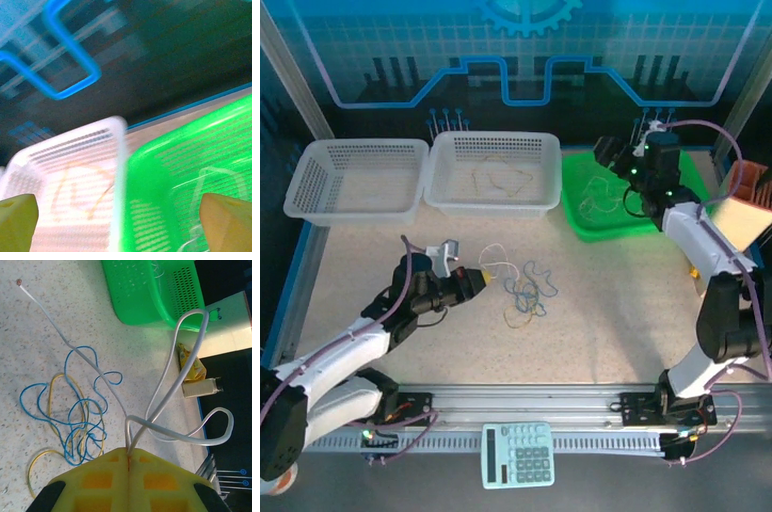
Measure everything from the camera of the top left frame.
Q1. How far do the fingertips need to slide left or right to match up with the green basket seen at <198, 173>? Answer in inches. Roughly is fine.
A1. 5 in right.

Q2. Measured only along the gripper's pointing direction, how far away from the fingertips is the green basket seen at <198, 173>? Answer in inches. Roughly is fine.
A2. 7 in.

